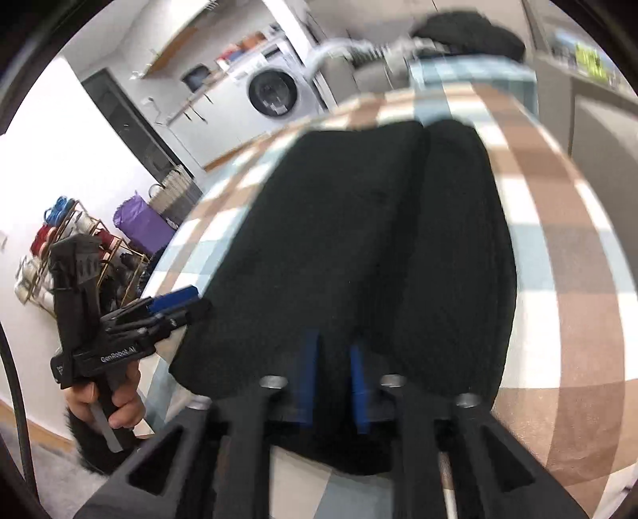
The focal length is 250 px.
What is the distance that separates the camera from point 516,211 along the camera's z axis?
154 millimetres

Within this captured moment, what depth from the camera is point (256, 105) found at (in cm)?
181.2

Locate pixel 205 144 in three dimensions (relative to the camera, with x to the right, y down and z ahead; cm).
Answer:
(-151.9, -159.5, 246.0)

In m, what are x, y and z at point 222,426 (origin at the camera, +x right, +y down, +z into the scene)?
(-0.034, 0.049, 0.063)

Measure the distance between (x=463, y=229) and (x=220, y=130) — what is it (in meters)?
2.96

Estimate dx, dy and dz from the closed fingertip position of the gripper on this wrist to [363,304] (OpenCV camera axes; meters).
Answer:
(0.019, -0.019, 0.010)

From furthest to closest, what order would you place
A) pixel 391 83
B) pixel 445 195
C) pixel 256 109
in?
pixel 256 109
pixel 391 83
pixel 445 195

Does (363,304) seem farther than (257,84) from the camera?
No

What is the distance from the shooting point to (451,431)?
0.198ft

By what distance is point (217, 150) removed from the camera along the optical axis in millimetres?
2528

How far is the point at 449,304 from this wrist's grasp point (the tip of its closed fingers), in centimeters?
7.5

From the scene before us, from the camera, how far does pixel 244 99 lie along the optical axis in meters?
1.88

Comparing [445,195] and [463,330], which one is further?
[445,195]

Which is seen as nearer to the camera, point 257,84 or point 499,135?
point 499,135

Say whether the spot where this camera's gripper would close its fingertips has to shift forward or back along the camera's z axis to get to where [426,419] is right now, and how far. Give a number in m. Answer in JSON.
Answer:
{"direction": "back", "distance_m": 0.068}

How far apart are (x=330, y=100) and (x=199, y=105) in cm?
156.9

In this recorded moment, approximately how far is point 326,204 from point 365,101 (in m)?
0.44

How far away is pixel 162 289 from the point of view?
1.339 ft

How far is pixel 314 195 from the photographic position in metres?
0.21

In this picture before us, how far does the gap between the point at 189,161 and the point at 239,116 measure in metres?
1.12

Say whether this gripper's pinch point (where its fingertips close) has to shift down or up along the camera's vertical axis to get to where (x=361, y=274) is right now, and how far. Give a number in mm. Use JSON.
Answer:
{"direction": "up", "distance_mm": 36}

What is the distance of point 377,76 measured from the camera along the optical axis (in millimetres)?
1291

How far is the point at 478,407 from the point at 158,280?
1.840 feet

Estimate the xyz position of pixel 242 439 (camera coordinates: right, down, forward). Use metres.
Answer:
(-0.023, 0.045, 0.053)

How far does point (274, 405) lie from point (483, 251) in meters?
0.15

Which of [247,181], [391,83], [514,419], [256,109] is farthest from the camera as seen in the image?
[256,109]

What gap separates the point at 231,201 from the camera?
1.481 ft
